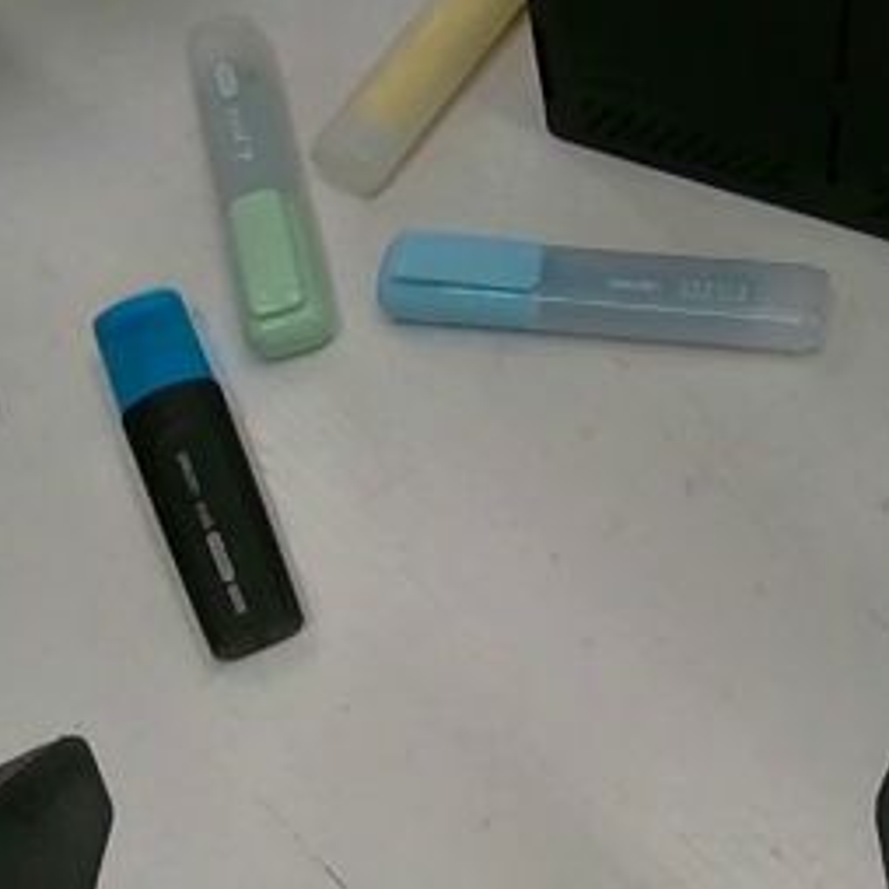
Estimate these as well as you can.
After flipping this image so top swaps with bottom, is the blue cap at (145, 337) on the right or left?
left
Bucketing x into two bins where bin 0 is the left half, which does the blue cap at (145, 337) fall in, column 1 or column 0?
column 0
